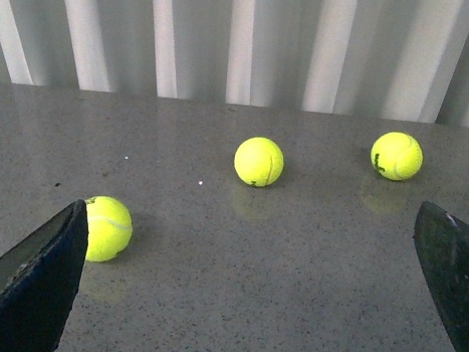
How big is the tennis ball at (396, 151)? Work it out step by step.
Actual size ≈ 6.9 cm
Endpoints: (396, 132), (396, 180)
Size in pixels = 180 − 132 = 48 px
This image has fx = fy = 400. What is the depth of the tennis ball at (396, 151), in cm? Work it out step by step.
Depth = focal length × actual size ÷ size in pixels = 400 × 6.9 ÷ 48 = 57.5 cm
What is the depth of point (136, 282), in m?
0.408
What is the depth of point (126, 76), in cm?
78.0
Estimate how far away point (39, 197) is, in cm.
51.1
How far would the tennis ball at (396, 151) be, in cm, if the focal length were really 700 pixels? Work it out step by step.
Depth = focal length × actual size ÷ size in pixels = 700 × 6.9 ÷ 48 = 100.6 cm
